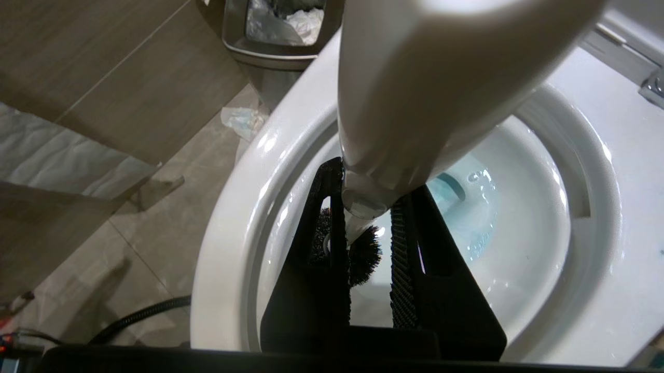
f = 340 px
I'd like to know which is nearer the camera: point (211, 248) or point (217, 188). point (211, 248)
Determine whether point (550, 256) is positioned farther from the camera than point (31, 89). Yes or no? no
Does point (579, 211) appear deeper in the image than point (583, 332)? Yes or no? yes
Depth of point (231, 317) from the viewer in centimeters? about 29.2 cm
